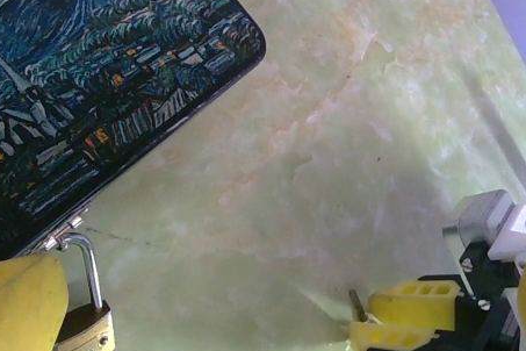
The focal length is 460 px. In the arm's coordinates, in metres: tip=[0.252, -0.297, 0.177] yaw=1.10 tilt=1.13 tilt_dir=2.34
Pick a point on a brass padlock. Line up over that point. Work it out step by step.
Brass padlock: at (80, 341)
Spot straight below the gripper: (107, 305)
Error right in the picture ≈ -0.008 m
Error up in the picture ≈ -0.014 m
Picture right, in the arm's axes = (cos(yaw), sin(yaw)) = (cos(1.10), sin(1.10)) = (0.454, 0.891)
Picture up, in the arm's axes = (-sin(yaw), cos(yaw)) = (-0.891, 0.454)
Move = error right × picture right + error up × picture up = -0.008 × (0.454, 0.891) + (-0.014) × (-0.891, 0.454) = (0.009, -0.013) m
Goal = tip + move = (0.252, -0.297) + (0.009, -0.013) = (0.261, -0.310) m
Length of the move = √(0.009² + (-0.013)²) = 0.016 m
Lined up to begin with (within 0.02 m)? 0.016 < 0.02, so yes
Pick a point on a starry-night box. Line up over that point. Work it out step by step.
Starry-night box: at (42, 50)
Spot straight below the gripper: (107, 305)
Error right in the picture ≈ -0.055 m
Error up in the picture ≈ 0.073 m
Picture right, in the arm's axes = (cos(yaw), sin(yaw)) = (cos(1.10), sin(1.10)) = (0.454, 0.891)
Picture up, in the arm's axes = (-sin(yaw), cos(yaw)) = (-0.891, 0.454)
Move = error right × picture right + error up × picture up = -0.055 × (0.454, 0.891) + 0.073 × (-0.891, 0.454) = (-0.090, -0.016) m
Goal = tip + move = (0.252, -0.297) + (-0.090, -0.016) = (0.162, -0.313) m
Length of the move = √((-0.090)² + (-0.016)²) = 0.091 m
Lined up to begin with (within 0.02 m)? 0.091 ≥ 0.02, so no
